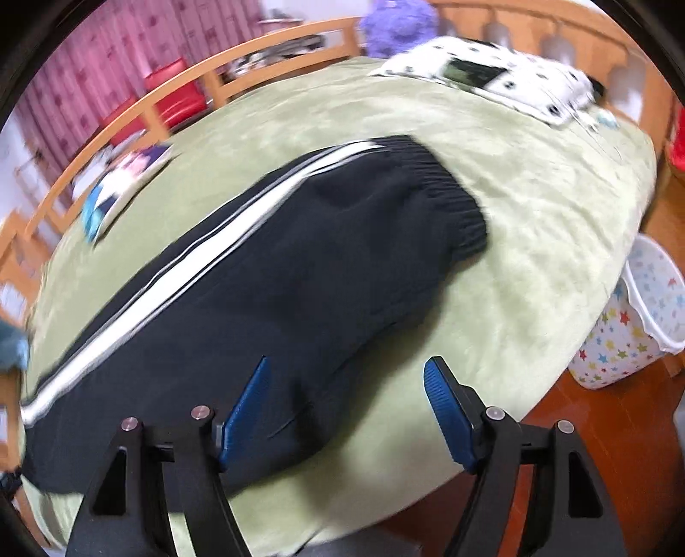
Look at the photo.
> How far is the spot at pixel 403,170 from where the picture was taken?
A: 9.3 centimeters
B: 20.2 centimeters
B
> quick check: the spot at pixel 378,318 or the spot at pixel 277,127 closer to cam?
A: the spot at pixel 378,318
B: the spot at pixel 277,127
A
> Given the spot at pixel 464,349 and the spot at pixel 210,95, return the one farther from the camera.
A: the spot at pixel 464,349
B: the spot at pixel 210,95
B
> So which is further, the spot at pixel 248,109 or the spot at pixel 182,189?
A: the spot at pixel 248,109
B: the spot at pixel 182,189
A
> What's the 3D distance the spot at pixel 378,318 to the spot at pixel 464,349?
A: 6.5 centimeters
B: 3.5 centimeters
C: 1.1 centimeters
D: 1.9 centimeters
A
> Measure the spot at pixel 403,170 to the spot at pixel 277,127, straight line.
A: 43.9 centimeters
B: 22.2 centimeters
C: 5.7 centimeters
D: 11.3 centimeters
A
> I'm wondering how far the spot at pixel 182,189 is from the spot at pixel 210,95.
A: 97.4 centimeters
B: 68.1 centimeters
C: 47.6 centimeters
B
